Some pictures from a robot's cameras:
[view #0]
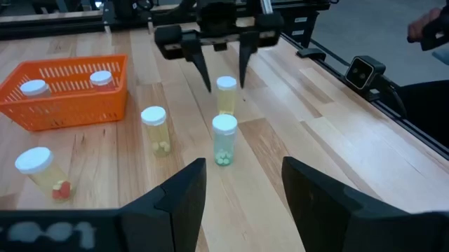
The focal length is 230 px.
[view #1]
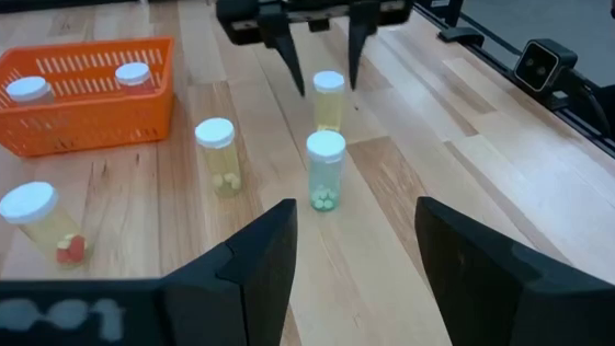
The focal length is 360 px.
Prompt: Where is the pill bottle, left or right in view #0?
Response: Left

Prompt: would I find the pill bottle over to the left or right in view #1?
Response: Left

